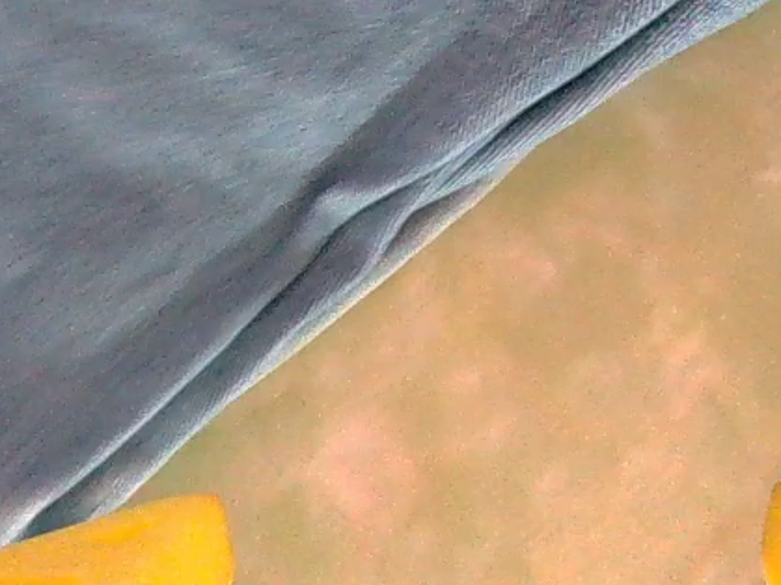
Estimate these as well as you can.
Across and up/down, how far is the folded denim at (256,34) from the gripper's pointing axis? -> Left: 1.8 in; up: 1.9 in.
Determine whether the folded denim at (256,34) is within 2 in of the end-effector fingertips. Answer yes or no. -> No.
